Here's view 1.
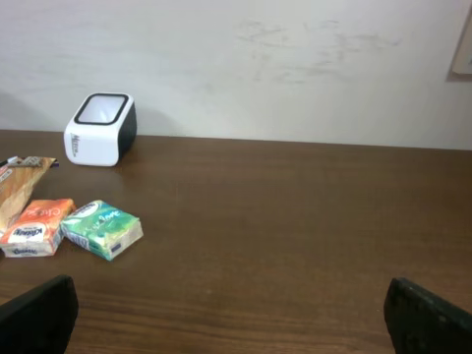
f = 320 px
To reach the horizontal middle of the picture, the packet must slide right.
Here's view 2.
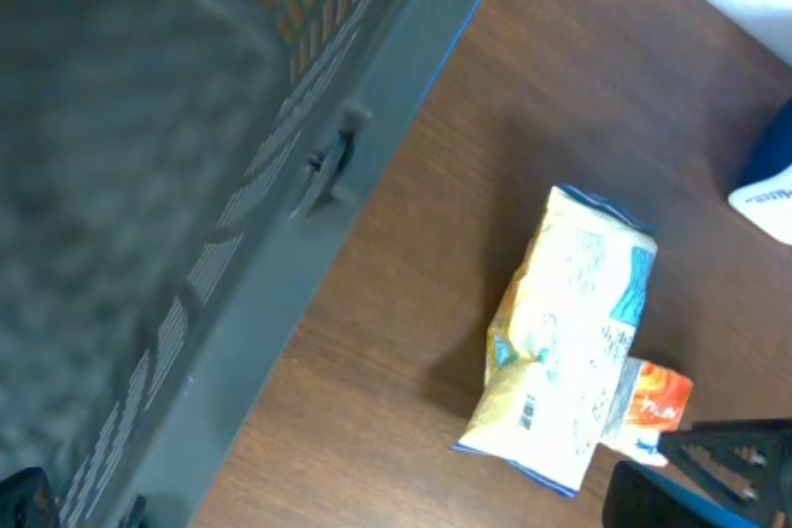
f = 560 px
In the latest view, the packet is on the right.
